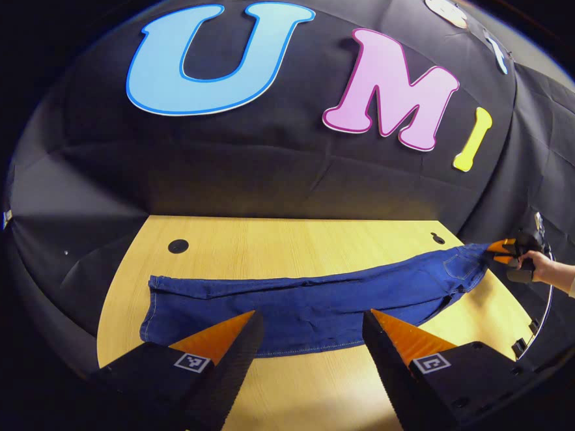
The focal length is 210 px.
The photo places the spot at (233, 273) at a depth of 16.0 in.
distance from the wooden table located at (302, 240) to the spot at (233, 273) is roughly 8.0 in
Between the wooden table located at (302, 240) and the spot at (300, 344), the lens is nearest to the spot at (300, 344).
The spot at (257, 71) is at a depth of 10.5 in.
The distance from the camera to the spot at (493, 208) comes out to 24.6 in.
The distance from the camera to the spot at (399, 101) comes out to 13.0 in.
